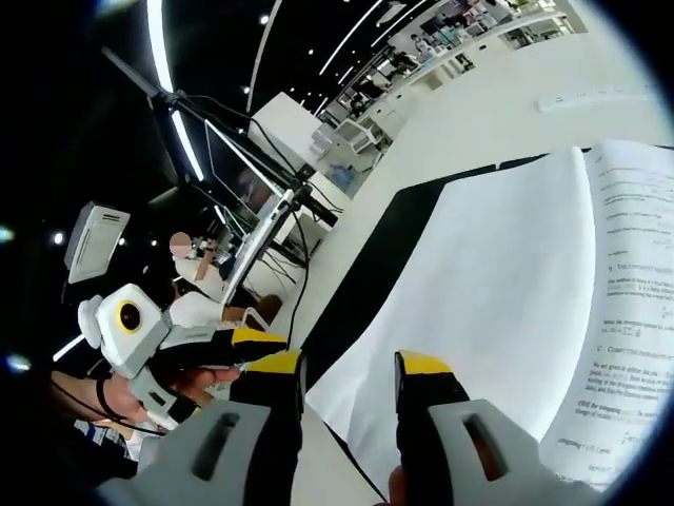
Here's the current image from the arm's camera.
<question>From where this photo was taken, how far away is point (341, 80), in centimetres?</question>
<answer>402.5 cm.</answer>
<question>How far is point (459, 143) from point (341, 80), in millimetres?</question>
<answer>approx 5472 mm</answer>
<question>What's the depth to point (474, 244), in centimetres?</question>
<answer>Roughly 16.7 cm from the viewpoint.</answer>
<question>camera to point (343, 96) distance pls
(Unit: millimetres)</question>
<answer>That's 4079 mm.</answer>
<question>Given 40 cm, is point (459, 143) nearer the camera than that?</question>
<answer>yep</answer>
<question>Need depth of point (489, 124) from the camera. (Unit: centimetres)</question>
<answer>It's 24.7 cm away.</answer>
